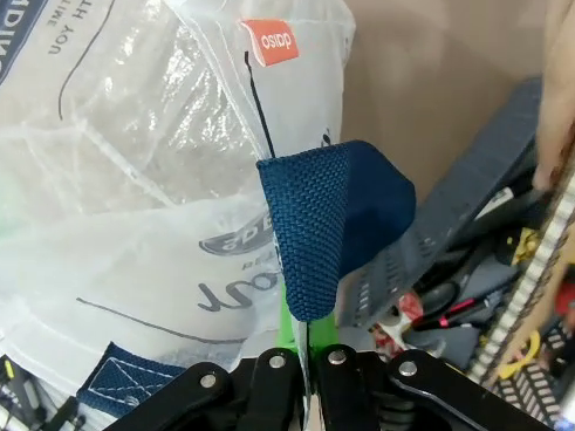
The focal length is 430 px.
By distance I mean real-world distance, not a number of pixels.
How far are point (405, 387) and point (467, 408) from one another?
1.6 centimetres

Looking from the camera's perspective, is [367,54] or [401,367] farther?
[367,54]

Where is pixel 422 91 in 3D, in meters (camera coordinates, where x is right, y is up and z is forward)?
(0.116, 0.105, 0.344)

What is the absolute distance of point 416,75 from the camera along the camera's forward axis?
0.342 metres

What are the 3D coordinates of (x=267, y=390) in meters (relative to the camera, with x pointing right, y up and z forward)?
(-0.004, -0.040, 0.093)

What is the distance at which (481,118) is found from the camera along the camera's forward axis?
0.336m

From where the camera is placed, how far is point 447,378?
93 millimetres

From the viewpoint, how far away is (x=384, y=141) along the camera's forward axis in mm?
361

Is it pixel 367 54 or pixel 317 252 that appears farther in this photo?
pixel 367 54

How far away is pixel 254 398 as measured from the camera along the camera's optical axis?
0.294 ft

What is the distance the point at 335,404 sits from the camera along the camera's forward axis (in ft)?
0.285

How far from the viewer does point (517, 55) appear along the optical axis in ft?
1.036

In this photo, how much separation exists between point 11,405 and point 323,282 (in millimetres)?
1377

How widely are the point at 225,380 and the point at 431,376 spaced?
0.162ft

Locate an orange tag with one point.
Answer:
[269, 39]

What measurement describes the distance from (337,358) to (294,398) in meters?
0.018

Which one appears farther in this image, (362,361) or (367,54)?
(367,54)

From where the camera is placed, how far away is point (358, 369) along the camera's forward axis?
9.9 cm
